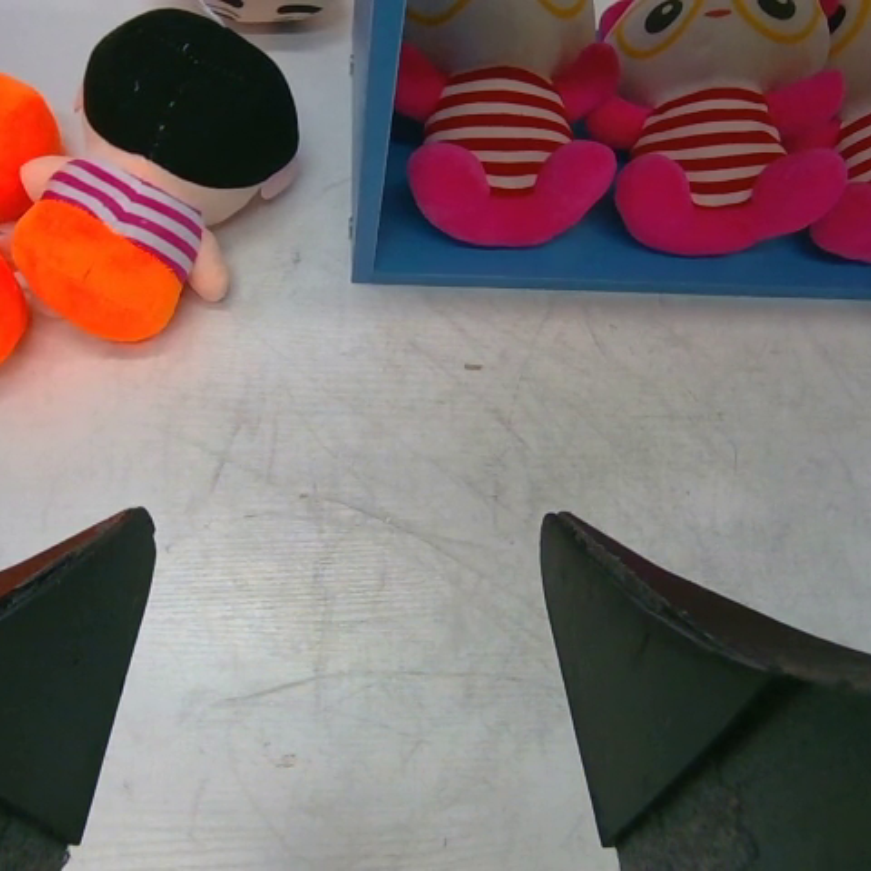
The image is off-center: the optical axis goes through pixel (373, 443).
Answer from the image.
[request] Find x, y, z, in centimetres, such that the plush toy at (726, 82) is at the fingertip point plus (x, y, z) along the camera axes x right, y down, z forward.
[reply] (19.6, -21.3, 23.3)
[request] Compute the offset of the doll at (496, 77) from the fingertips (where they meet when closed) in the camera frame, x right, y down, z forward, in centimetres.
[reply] (7.0, -21.2, 22.8)
